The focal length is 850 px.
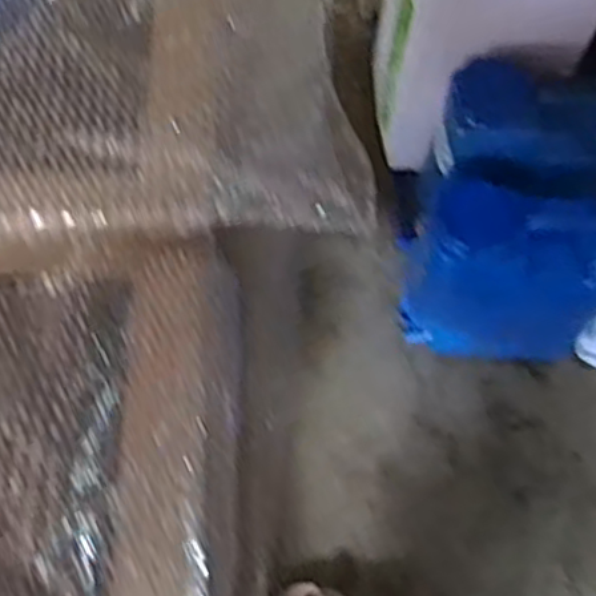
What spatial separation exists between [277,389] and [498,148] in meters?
0.567

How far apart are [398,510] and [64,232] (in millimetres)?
1095

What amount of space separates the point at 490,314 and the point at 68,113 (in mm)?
983

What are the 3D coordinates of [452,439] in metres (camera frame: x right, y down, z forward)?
(0.276, 0.249, 1.561)

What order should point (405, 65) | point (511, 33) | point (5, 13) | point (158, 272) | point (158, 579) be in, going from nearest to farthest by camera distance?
point (158, 579)
point (158, 272)
point (5, 13)
point (511, 33)
point (405, 65)

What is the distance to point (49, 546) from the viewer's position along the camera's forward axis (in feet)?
1.546

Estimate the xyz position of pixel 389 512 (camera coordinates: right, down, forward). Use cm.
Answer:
(15.5, 36.3, 150.6)

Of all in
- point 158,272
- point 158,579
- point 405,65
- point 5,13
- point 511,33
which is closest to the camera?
point 158,579

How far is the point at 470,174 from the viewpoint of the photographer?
132.4 cm

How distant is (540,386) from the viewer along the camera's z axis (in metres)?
1.588

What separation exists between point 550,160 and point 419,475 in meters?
0.587

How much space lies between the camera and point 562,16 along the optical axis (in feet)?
4.173

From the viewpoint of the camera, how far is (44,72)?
1.917 ft

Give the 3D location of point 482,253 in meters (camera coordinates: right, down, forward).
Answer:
(0.283, -0.070, 1.315)

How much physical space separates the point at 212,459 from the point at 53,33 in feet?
1.059

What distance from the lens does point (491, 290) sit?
4.484 feet

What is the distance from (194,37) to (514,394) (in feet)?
3.769

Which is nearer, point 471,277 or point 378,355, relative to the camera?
point 471,277

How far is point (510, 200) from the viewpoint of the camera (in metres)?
1.272

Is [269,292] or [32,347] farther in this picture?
[269,292]

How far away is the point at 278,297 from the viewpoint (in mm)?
1582

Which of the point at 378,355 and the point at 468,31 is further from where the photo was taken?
the point at 378,355

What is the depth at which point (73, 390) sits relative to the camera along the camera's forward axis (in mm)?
499
